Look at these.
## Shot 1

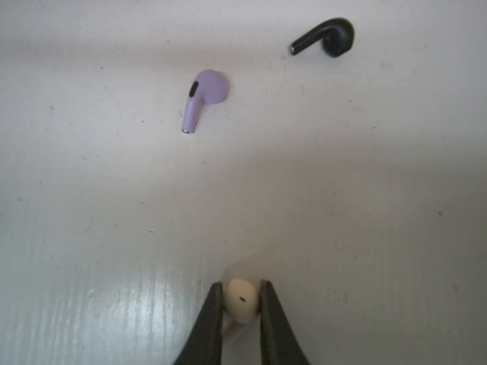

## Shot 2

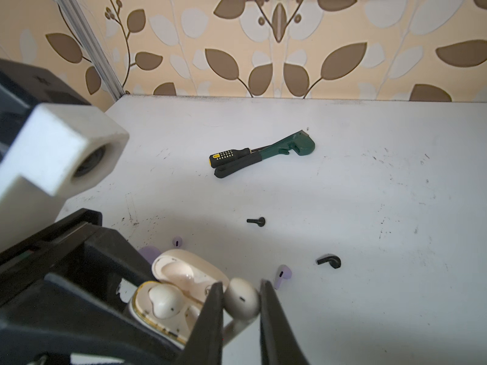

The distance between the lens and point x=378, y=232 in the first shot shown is 10 centimeters.
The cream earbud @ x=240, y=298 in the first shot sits 9 centimeters from the camera.
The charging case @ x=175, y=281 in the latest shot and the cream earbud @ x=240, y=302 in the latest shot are 5 centimeters apart.
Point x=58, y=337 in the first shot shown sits 10 centimeters from the camera.
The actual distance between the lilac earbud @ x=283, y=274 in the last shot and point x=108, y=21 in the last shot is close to 80 centimeters.
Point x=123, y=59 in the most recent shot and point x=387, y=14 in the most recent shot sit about 76 centimeters from each other.
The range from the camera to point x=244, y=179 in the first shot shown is 11 centimeters.
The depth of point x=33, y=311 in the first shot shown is 10 centimeters.
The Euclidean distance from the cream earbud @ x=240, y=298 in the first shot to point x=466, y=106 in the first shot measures 15 centimeters.
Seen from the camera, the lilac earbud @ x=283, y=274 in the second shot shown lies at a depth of 29 centimeters.
